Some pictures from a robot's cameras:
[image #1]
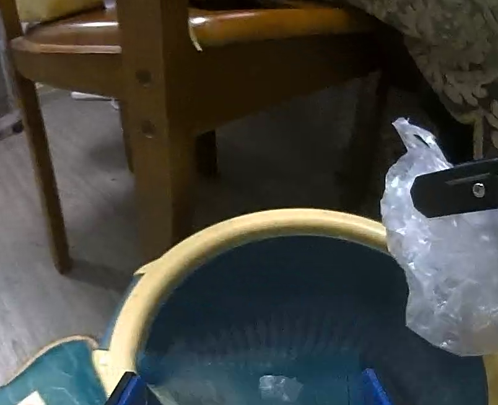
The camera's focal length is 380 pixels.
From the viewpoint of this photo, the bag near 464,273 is 5 inches away.
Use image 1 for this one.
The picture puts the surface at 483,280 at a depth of 5 inches.
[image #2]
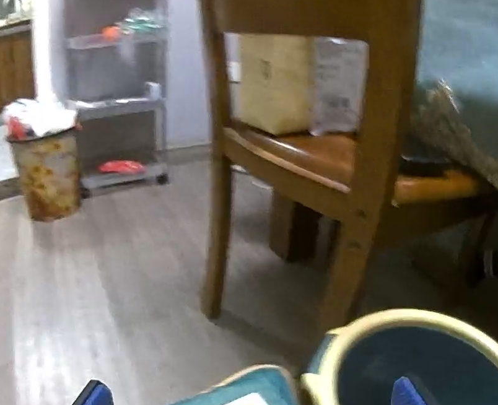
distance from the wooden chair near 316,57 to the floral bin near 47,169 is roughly 37 inches
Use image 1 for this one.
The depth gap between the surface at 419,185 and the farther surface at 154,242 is 7 inches.
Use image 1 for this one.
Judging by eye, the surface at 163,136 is 10 inches from the camera.
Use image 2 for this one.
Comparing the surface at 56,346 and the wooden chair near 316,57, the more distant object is the surface at 56,346.
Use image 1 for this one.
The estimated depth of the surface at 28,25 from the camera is 15 inches.
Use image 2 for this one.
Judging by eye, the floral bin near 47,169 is 42 inches from the camera.
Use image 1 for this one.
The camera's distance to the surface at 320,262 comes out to 13 inches.
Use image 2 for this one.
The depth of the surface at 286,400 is 13 inches.
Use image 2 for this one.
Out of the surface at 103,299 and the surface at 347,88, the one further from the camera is the surface at 103,299.
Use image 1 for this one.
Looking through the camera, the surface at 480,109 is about 11 inches away.
